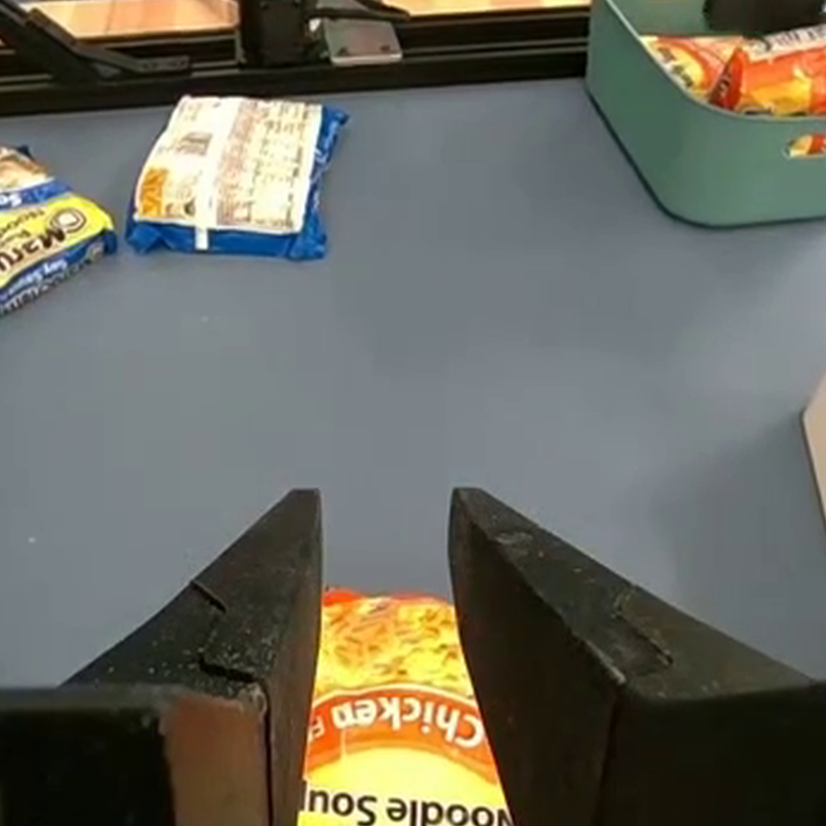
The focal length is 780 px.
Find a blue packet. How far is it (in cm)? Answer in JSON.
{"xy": [234, 167], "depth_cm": 44.5}
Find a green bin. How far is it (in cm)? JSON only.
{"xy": [722, 174], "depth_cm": 41.2}
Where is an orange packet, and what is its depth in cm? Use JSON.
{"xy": [398, 751], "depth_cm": 22.7}
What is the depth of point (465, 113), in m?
0.530
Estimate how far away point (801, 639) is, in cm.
29.0
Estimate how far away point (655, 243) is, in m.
0.438
